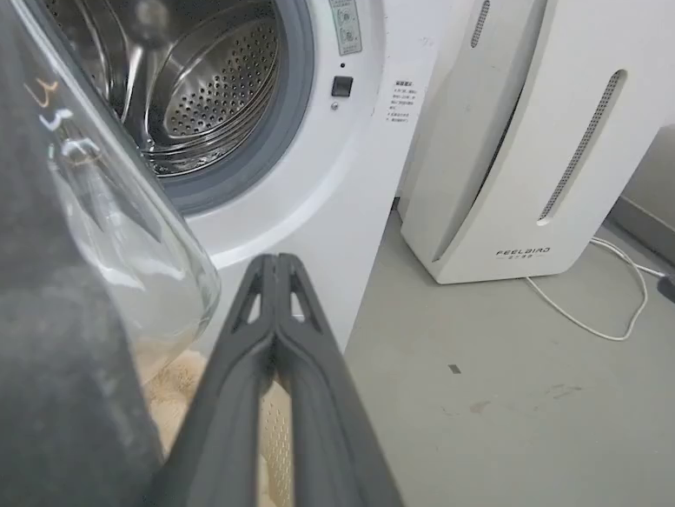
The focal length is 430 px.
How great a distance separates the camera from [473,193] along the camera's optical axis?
893 millimetres

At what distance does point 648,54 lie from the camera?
74.6 centimetres

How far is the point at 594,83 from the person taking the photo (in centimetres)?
75.2

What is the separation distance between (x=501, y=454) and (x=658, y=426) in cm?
32.4

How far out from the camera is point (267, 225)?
543 millimetres

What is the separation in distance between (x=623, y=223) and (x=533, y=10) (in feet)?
3.148

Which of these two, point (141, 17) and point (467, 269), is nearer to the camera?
point (141, 17)

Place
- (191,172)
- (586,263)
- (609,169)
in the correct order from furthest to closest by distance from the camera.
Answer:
(586,263) > (609,169) > (191,172)

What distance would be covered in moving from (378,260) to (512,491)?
54.1 centimetres

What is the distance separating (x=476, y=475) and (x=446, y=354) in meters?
0.233

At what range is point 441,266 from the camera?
97.8 cm

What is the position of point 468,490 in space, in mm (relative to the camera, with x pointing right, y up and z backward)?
(186, -341, -637)

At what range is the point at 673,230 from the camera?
126.2 cm

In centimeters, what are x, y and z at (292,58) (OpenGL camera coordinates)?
(-4.7, 20.0, -42.7)

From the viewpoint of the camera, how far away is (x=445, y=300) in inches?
38.48

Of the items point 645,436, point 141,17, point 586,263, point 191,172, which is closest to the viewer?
point 191,172

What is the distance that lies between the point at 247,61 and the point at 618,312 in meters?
0.988

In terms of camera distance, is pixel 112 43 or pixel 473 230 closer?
pixel 112 43

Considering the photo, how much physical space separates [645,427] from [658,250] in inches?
28.26

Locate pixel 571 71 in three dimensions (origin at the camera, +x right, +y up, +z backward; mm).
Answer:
(380, 297, -722)

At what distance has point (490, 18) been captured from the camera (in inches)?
30.22

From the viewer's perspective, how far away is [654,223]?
4.303 feet

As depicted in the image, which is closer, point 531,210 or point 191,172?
point 191,172
